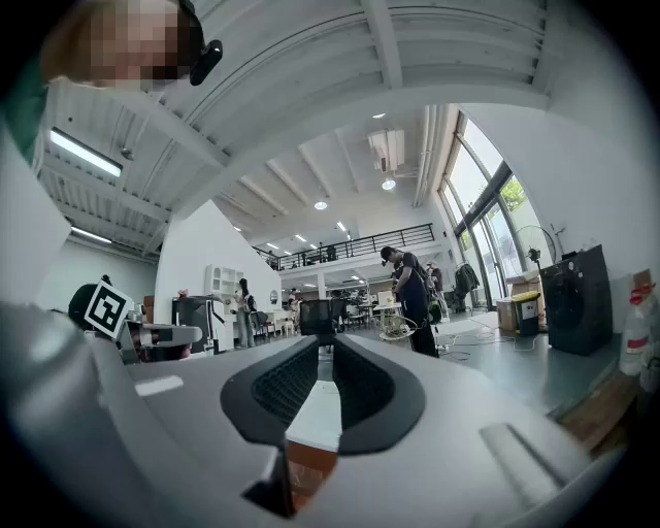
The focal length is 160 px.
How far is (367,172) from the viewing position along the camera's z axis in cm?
568.8

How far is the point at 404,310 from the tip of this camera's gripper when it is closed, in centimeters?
205.2

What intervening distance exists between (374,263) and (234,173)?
545.8cm

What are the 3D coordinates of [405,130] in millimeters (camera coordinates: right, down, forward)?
(2455, -4017, 3738)

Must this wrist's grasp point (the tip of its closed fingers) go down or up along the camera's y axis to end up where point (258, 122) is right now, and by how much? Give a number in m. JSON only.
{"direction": "up", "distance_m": 1.378}

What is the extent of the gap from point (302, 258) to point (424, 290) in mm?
6592

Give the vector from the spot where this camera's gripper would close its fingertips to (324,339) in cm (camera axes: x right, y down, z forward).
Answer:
(-2.9, 98.8, 176.6)

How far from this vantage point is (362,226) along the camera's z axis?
6834 mm

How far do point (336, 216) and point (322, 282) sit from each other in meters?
3.24

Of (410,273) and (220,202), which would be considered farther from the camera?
(220,202)

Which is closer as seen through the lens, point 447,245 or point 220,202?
point 447,245

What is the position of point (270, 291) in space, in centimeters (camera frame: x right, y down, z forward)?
(-189.7, 108.9, 501.2)

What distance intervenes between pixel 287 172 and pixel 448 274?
7.20 m

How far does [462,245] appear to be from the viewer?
404.8 centimetres

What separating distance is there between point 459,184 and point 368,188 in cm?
382.2

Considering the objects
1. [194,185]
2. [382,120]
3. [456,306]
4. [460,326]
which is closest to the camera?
[194,185]

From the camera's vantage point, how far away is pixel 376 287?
7.85m

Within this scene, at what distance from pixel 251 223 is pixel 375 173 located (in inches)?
267.30

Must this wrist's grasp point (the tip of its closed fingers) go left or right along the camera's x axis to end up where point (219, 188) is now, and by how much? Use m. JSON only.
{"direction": "left", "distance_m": 1.334}

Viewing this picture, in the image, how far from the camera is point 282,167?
5.28 meters

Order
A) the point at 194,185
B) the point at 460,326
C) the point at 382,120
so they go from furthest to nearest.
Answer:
the point at 382,120, the point at 460,326, the point at 194,185

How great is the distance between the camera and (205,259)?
3.12m

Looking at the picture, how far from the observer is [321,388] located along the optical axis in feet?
2.02

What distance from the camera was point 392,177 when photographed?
16.823 feet

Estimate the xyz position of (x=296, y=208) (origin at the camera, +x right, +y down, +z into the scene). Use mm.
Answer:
(-1589, -2603, 7788)

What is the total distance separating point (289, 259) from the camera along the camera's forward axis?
8188mm
